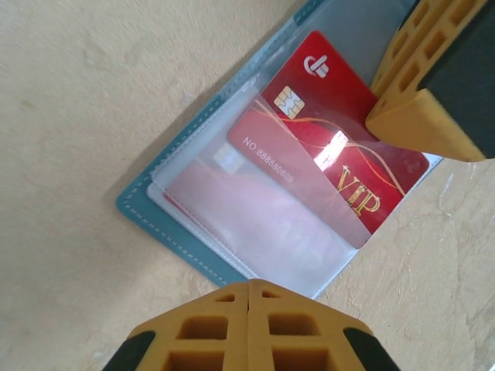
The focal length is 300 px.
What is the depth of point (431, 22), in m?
0.104
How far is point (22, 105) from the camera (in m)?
0.102
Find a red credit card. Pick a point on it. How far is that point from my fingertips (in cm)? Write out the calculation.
Where the fingertips would meet: pixel (246, 293), depth ≈ 9.4 cm
Red credit card: pixel (303, 131), depth ≈ 12.2 cm
Ahead = object depth − fingertip depth = 12.2 − 9.4 = 2.8 cm
Right of the fingertips ≈ 2.3 cm
Down from the fingertips ≈ -5.5 cm
Distance = √(ahead² + right² + down²) = √(2.8² + 2.3² + (-5.5)²) = 6.6 cm
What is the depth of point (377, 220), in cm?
14.1
